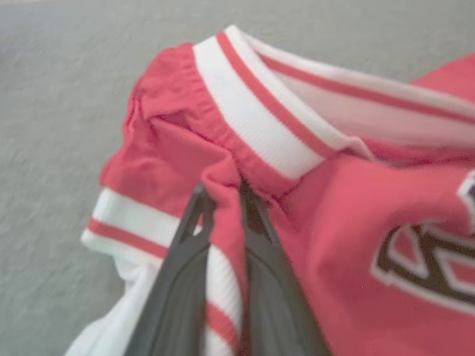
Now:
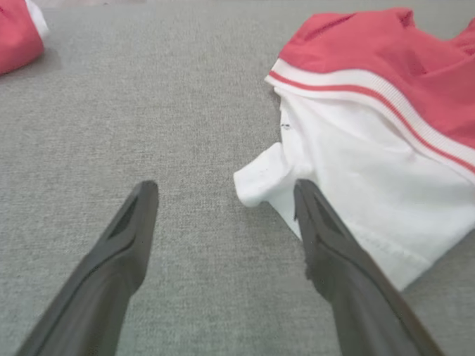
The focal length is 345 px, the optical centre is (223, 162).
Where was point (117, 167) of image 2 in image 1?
[37, 302]
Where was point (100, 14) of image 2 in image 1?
[67, 13]
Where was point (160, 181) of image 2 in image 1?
hidden
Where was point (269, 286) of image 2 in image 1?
out of view
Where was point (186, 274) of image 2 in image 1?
out of view
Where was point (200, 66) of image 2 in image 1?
hidden
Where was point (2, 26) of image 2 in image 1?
out of view
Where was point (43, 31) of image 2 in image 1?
out of view
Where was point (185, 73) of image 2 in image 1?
hidden
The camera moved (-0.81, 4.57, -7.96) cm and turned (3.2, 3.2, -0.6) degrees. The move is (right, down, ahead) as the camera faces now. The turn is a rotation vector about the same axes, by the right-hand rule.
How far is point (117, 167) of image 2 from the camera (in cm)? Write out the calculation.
Match in image 1: (37, 302)
Lens distortion: small
Corrected for the turn = (37, 302) rotated by (-3.2, -3.2, 0.6) degrees = (5, 328)
Disparity in y = 328 - 167 = 161 px
Pixels from centre = 328 - 162 = 166 px
Depth = (focal length * move down - pixels from centre * move ahead) / disparity = (345 * 4.57 - 166 * (-7.96)) / 161 = (1576.65 - (-1321.36)) / 161 = 2898.01 / 161 = 18.0 cm
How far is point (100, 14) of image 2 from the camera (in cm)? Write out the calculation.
Match in image 1: (67, 13)
Lens distortion: small
Corrected for the turn = (67, 13) rotated by (-3.2, -3.2, 0.6) degrees = (49, 30)
Disparity in x = 49 - 100 = -51 px
Pixels from centre = 49 - 223 = -174 px
Depth = (focal length * move right - pixels from centre * move ahead) / disparity = (345 * (-0.81) - (-174) * (-7.96)) / (-51) = (-279.45 - 1385.04) / (-51) = -1664.49 / (-51) = 32.6 cm
